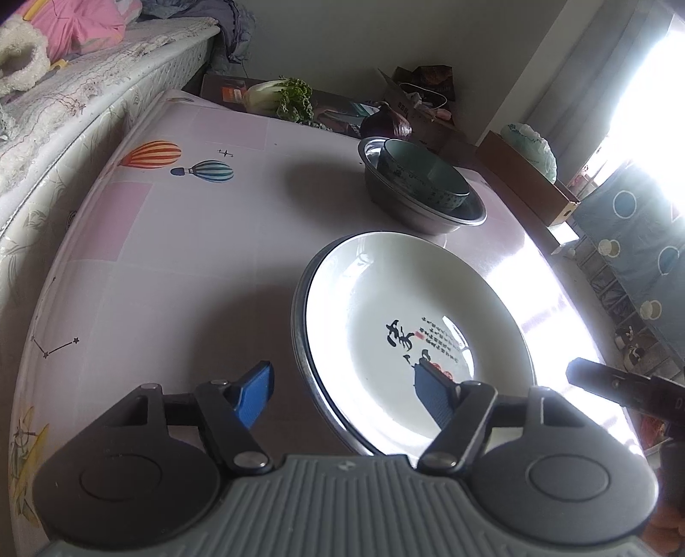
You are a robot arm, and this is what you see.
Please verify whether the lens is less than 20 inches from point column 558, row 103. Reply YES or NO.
NO.

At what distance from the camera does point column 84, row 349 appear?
Around 5.4 inches.

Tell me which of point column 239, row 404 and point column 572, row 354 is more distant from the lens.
Farther: point column 572, row 354

